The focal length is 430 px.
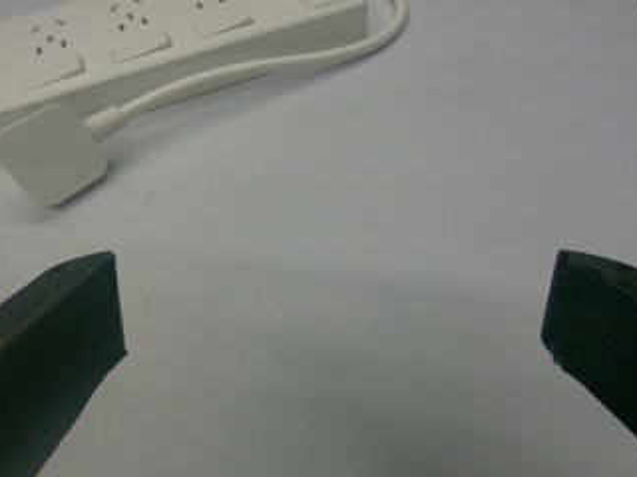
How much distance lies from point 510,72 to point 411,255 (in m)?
0.128

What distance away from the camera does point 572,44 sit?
243mm

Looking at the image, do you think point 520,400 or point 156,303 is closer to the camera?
point 520,400

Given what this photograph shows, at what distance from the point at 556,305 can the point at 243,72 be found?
0.178 metres

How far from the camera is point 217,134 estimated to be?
0.693 ft

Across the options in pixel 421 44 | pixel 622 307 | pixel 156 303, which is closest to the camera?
pixel 622 307

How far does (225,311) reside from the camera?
15.8 centimetres

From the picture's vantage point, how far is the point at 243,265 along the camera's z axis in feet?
0.553

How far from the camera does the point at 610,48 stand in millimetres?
240

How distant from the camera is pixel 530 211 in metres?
0.180

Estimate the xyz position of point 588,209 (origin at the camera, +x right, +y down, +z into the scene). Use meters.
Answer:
(0.108, -0.012, 0.180)

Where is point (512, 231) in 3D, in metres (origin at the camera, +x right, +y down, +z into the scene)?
(0.076, -0.003, 0.175)

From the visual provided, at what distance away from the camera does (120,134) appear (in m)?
0.213

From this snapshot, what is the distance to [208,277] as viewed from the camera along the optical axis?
0.166 metres

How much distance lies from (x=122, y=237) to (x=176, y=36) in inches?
4.39

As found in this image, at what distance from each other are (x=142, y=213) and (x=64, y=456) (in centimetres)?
9.6

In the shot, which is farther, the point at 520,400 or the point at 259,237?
the point at 259,237

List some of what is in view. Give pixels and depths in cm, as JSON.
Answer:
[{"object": "strip", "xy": [146, 50], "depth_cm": 21.0}]
